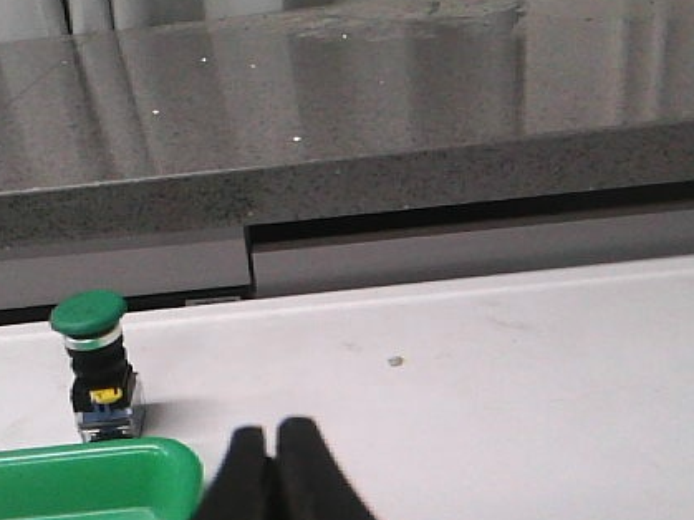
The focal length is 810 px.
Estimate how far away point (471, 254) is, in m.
0.556
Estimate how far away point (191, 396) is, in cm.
46.6
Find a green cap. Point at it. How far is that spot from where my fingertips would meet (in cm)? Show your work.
Where the fingertips would meet: at (287, 484), depth ≈ 11.7 cm
Green cap: at (85, 313), depth ≈ 40.5 cm
Forward = object depth - fingertip depth = 40.5 - 11.7 = 28.8 cm
Right of the fingertips ≈ -9.3 cm
Down from the fingertips ≈ -0.6 cm
Straight-line distance = sqrt(forward^2 + right^2 + down^2) = sqrt(28.8^2 + (-9.3)^2 + (-0.6)^2) = 30.3 cm
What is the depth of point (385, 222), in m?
0.556
